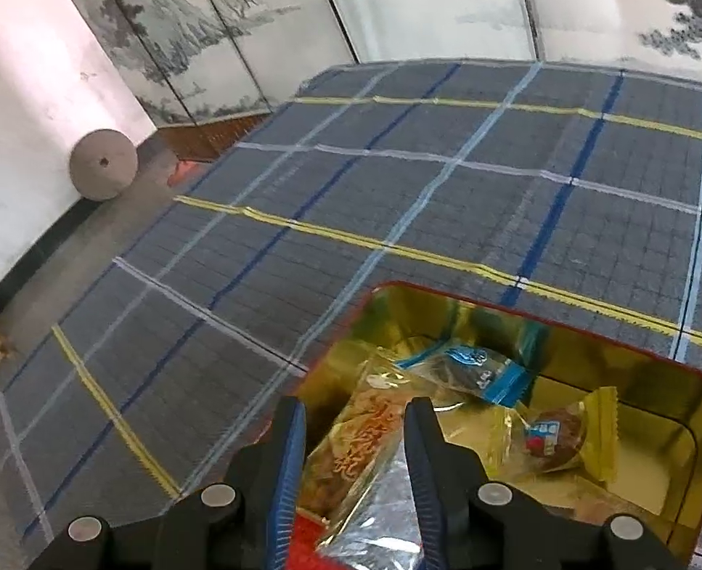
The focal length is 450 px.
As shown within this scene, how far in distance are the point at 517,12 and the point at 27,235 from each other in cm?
293.2

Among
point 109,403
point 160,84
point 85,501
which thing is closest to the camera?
point 85,501

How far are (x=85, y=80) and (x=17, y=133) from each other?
571 millimetres

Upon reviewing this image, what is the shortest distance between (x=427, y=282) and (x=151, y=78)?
199.6cm

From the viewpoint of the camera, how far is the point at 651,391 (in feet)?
0.516

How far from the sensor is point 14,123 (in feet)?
6.792

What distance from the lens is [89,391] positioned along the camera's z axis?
0.334 meters

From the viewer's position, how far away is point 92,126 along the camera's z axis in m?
2.491

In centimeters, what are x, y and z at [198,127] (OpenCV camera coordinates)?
(-69.9, -72.6, 188.4)

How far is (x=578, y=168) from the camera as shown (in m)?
0.308

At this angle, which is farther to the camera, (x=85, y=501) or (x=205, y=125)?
(x=205, y=125)

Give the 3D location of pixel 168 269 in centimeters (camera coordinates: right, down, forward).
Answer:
(-18.0, -1.6, 41.8)

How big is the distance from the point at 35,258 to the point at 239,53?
81.55 inches

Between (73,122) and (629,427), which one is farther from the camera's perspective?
(73,122)

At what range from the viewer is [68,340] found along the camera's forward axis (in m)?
0.403

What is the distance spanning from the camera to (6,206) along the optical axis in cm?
219.8

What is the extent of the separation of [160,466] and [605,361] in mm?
264

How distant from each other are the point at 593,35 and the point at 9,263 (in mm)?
3175

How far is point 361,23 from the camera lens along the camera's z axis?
3.408 feet

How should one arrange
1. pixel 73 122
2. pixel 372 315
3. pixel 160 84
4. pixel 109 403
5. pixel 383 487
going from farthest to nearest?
pixel 73 122
pixel 160 84
pixel 109 403
pixel 372 315
pixel 383 487

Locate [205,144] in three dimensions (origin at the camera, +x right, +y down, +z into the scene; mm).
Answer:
(-693, -668, 1978)

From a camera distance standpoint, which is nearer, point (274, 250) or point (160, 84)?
point (274, 250)

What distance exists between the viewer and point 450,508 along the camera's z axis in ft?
0.249
